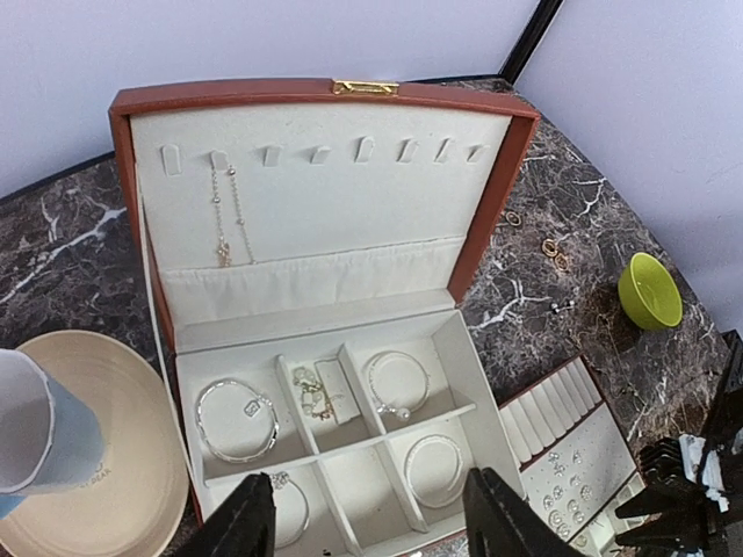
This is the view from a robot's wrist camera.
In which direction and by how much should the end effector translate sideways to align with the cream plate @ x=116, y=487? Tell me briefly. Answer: Close to 189 millimetres to the left.
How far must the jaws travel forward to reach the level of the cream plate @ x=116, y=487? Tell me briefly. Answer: 86 millimetres from the fingertips.
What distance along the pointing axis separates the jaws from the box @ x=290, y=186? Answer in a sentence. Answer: The box @ x=290, y=186 is 155 millimetres ahead.
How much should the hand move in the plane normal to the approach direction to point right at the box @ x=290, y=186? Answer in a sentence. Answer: The sideways and vertical offset from the gripper's axis to the box @ x=290, y=186 is 43 millimetres to the left and 47 millimetres up.
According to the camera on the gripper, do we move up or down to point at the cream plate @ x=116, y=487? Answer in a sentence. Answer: It has to go down to point at the cream plate @ x=116, y=487.
